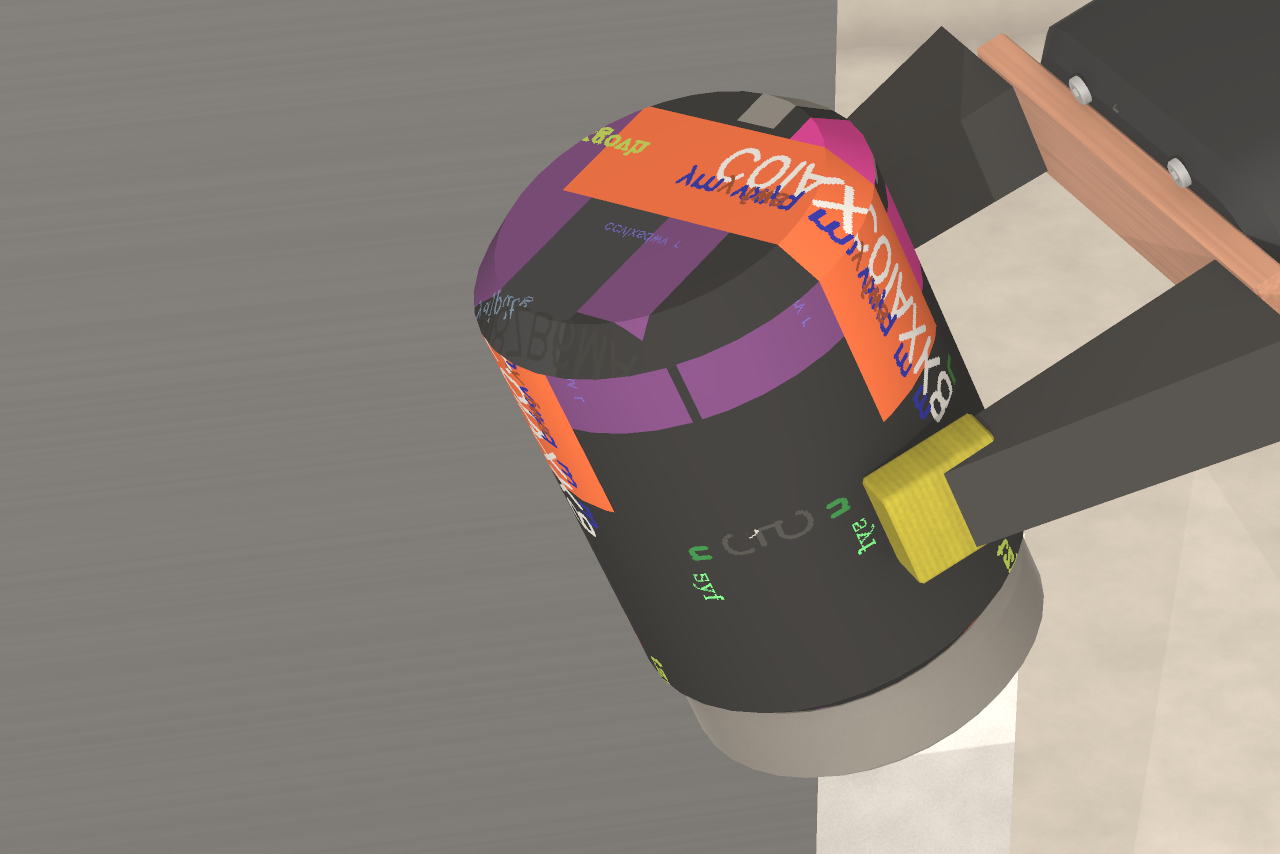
Prompt: What's the distance to the jar at pixel (751, 425) from the camera position? (Unit: cm) Just the number.
Response: 77.8

Prompt: Is the spot at (1205, 682) less than 600 cm out from the lens?
Response: yes

Prompt: So how far away from us is the spot at (755, 671) in this picture? (Unit: cm) Just the number.
Response: 81.0

Prompt: What's the distance to the spot at (454, 19) from the camera position? (Unit: cm) Just the number.
Response: 135.3

Prompt: Looking at this photo, what's the depth of the spot at (603, 553)? (Unit: cm) Just the number.
Response: 81.3

Prompt: Seen from the camera, which is farther off, the spot at (763, 132) or the spot at (1098, 296)?
Response: spot at (1098, 296)

